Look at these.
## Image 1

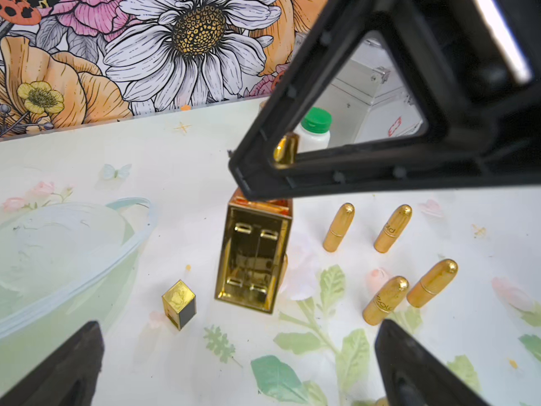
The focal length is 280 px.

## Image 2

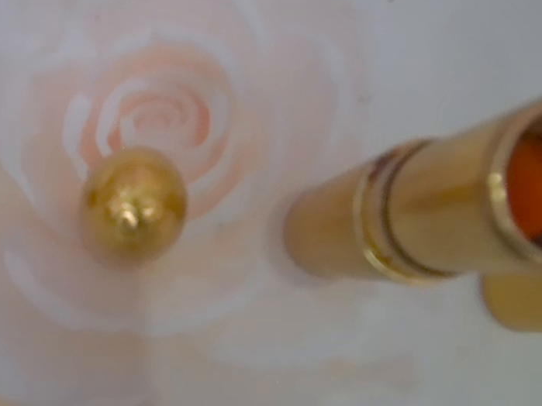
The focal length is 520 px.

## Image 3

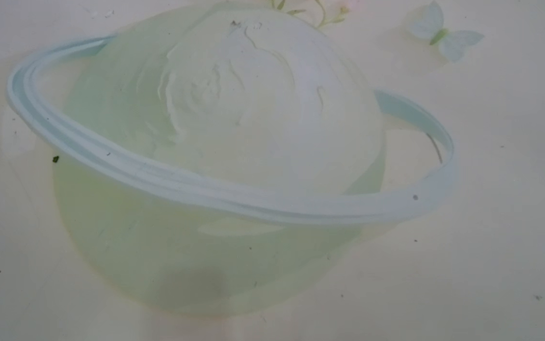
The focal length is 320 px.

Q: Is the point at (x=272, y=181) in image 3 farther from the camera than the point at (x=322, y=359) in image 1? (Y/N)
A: N.
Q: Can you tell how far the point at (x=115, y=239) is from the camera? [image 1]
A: 33.1 cm.
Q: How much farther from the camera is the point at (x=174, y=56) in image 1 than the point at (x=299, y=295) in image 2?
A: 37.5 cm.
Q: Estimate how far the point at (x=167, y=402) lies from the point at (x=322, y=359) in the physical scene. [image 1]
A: 14.6 cm.
